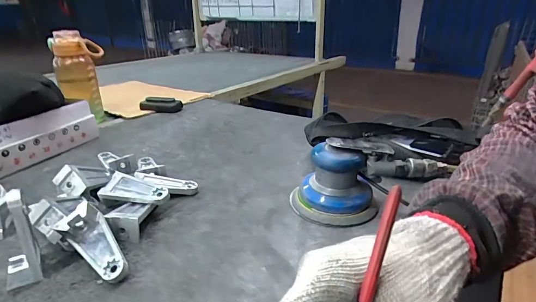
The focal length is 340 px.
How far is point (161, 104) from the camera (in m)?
0.88
